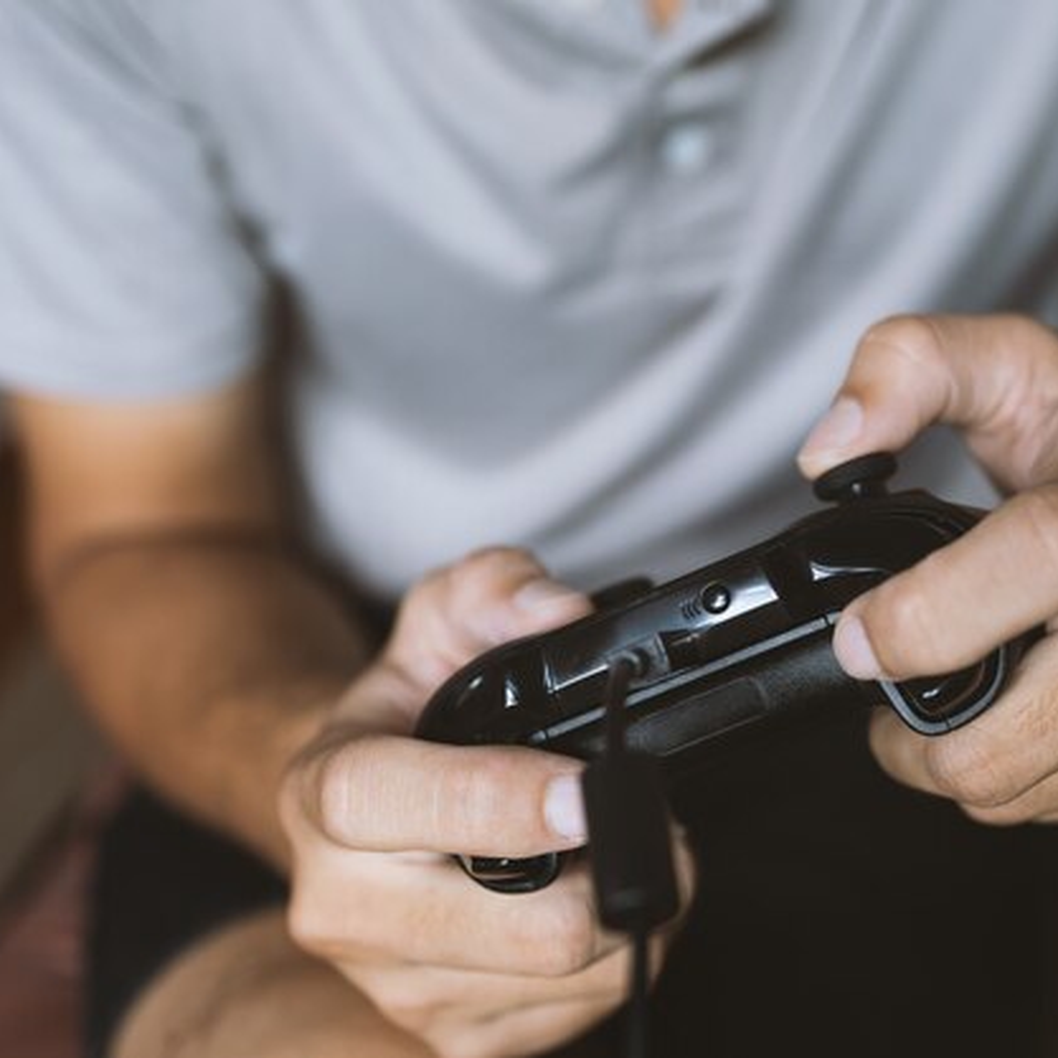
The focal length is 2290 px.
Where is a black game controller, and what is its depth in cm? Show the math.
Location: (721, 648)
Edges: (427, 739), (980, 516)
Span in pixels = √((980 − 427)² + (739 − 516)²) = 596 px
True span ≈ 13.8 cm
Depth = focal length × true span ÷ span in pixels = 2290 × 13.8 ÷ 596 = 53.0 cm
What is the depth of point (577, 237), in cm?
71.8
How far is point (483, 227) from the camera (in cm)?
71.5
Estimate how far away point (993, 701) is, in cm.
53.4
